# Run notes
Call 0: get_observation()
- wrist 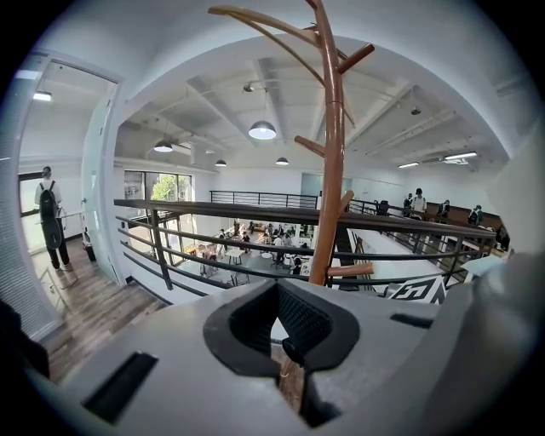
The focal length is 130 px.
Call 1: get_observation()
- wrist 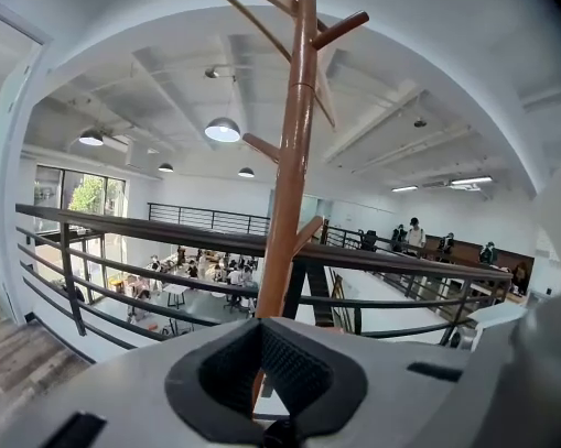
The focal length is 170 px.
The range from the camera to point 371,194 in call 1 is 6.4 m.
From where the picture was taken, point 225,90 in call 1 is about 2.8 m away.
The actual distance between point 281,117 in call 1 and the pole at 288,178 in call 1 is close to 4.6 m.
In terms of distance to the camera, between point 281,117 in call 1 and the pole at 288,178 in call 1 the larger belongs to point 281,117 in call 1.
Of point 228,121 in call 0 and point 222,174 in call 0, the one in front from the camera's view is point 228,121 in call 0.
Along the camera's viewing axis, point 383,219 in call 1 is 6.4 m out.
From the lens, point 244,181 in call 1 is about 5.9 m away.
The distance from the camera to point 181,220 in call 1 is 5.6 m.
